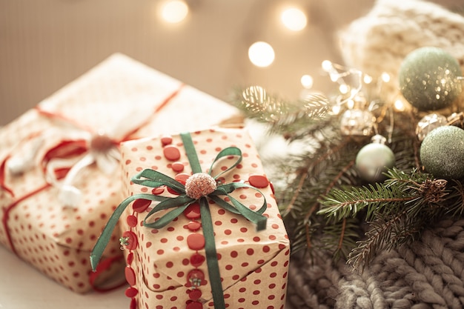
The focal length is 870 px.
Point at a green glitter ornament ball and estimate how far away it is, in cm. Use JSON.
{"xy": [430, 78], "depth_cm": 80.6}
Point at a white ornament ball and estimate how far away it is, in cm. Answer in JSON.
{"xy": [374, 161], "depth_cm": 79.8}
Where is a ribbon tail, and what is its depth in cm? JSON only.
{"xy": [111, 227], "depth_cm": 75.4}
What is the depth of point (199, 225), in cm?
73.4
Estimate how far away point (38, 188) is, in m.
0.870
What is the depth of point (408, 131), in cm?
85.8
